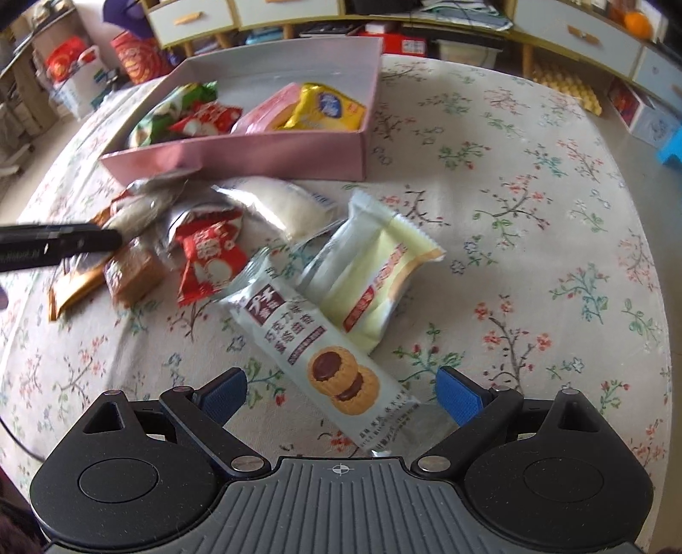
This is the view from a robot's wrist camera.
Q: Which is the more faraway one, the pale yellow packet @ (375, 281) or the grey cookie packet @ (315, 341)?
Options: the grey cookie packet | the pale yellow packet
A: the pale yellow packet
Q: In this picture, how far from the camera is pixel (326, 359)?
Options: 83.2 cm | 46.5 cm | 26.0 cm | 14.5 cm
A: 14.5 cm
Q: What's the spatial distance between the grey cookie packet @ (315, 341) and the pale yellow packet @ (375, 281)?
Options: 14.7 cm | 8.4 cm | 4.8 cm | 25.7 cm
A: 4.8 cm
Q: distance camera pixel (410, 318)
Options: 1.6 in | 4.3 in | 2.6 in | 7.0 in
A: 7.0 in
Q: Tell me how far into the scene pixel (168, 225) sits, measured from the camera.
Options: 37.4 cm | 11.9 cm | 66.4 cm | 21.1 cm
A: 21.1 cm
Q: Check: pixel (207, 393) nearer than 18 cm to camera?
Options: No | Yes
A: Yes
